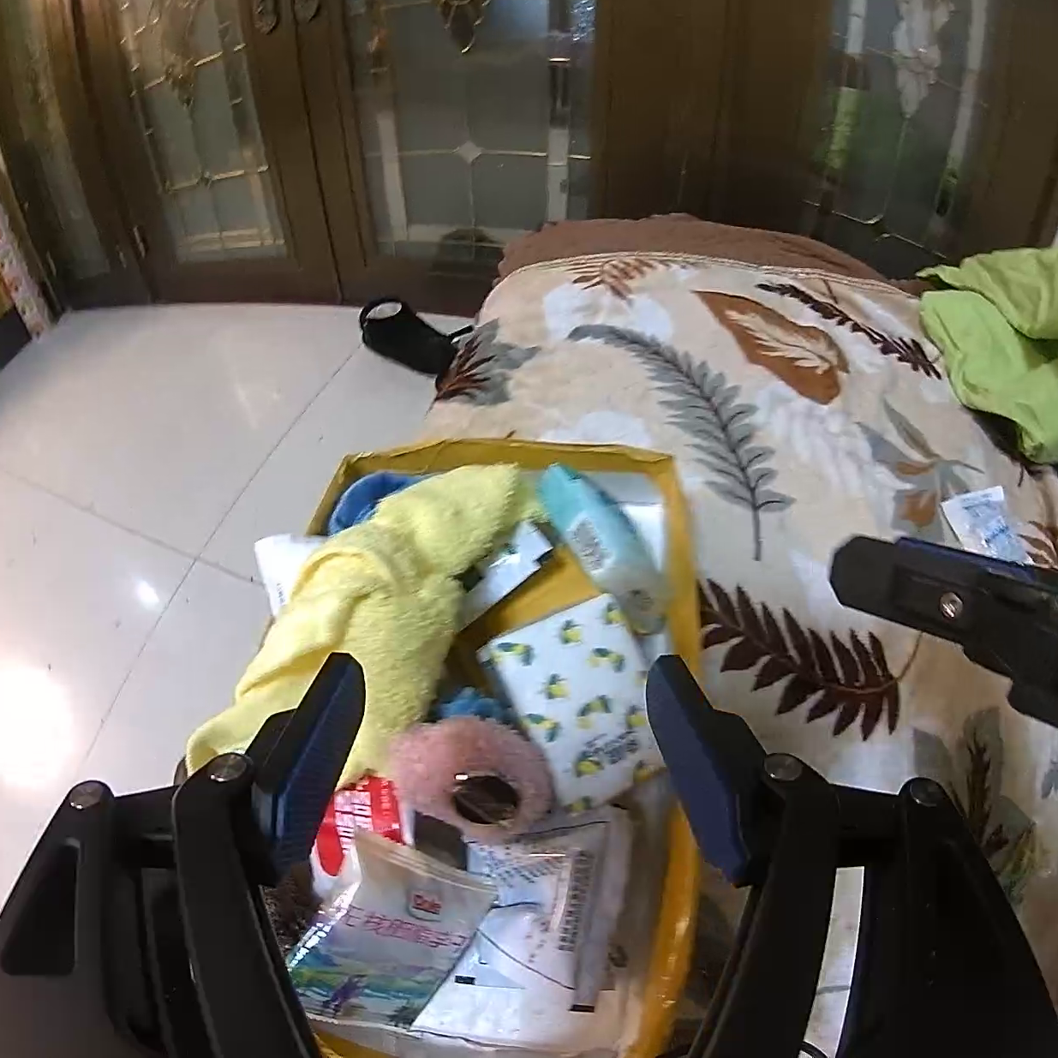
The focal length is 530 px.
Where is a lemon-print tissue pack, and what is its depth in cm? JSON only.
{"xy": [571, 682], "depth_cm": 18.1}
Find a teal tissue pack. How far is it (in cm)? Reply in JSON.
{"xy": [597, 536], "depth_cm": 21.3}
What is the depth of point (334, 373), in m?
1.078
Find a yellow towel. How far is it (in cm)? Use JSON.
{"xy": [383, 596], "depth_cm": 16.0}
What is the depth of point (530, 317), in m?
0.423
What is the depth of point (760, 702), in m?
0.231
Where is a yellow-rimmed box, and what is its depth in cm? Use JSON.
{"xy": [683, 545], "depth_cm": 23.5}
